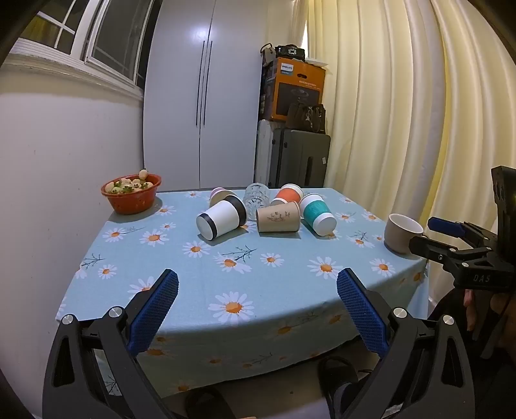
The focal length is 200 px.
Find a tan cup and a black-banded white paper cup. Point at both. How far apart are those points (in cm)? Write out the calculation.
Tan cup: pixel (283, 217), depth ≈ 41.8 cm
Black-banded white paper cup: pixel (228, 214), depth ≈ 40.1 cm
Offset across the image ≈ 11.4 cm
Depth offset = 41.8 − 40.1 = 1.7 cm
Distance = √(offset across the image² + depth offset²) = √(11.4² + 1.7²) = 11.5 cm
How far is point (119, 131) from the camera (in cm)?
94.8
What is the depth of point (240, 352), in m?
0.264
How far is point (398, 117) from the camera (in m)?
0.799
